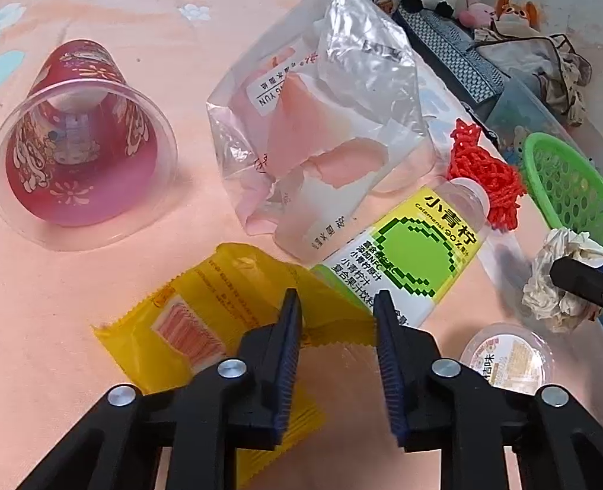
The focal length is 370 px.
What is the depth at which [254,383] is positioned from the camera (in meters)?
0.08

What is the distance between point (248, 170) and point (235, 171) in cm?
1.1

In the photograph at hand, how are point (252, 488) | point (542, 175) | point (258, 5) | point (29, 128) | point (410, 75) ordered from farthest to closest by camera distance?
point (542, 175)
point (258, 5)
point (29, 128)
point (252, 488)
point (410, 75)

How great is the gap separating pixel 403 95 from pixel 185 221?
0.436ft

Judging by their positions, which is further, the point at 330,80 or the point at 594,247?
the point at 594,247

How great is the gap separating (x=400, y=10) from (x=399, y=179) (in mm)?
1202

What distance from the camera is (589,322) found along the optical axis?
25.3 centimetres

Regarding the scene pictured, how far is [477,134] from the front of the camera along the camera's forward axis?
0.25 m

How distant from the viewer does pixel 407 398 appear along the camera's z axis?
7.5 centimetres

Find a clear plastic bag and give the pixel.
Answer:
(329, 114)

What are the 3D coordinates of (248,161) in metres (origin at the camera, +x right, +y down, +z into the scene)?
(-0.029, -0.044, 0.190)

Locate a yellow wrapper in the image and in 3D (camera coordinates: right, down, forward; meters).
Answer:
[217,316], at (-0.033, 0.028, 0.140)

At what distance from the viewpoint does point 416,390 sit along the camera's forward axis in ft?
0.25

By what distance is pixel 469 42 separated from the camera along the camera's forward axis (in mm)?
953

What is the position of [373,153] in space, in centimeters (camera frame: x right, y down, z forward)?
(2.5, -3.1, 12.2)

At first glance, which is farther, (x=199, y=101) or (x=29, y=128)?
(x=199, y=101)

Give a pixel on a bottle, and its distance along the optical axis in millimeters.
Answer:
(410,260), 169 millimeters

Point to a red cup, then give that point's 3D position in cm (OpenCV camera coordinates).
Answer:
(80,144), at (-13.3, -5.6, 18.3)

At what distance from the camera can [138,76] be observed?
9.60 inches

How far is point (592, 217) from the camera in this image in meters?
0.44

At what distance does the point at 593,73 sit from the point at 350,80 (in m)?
1.15
